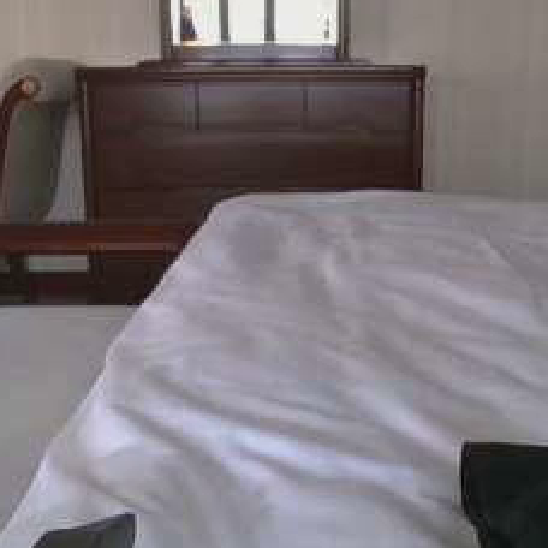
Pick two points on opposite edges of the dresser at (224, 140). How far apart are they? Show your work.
Actual size: about 114.1 cm
Edge pixels: (82, 140), (421, 140)
Apparent size = 421 - 82 = 339 px
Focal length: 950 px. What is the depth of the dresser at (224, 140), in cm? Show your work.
Depth = focal length * actual size / apparent size = 950 * 114.1 / 339 = 319.7 cm
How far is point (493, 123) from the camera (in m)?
3.657
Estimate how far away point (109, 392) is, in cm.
72.4
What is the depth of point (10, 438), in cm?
108.9
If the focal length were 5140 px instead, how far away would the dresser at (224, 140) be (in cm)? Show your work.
Depth = focal length * actual size / apparent size = 5140 * 114.1 / 339 = 1730.0 cm
